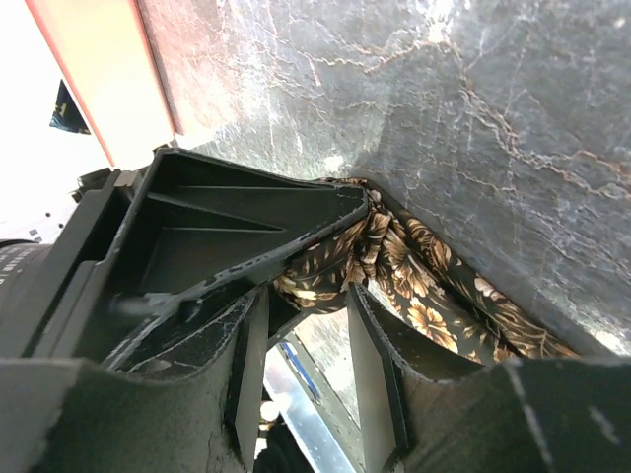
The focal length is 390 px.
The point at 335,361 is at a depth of 309 millimeters.
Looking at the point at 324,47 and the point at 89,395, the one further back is the point at 324,47.
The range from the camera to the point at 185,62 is 298 millimeters.
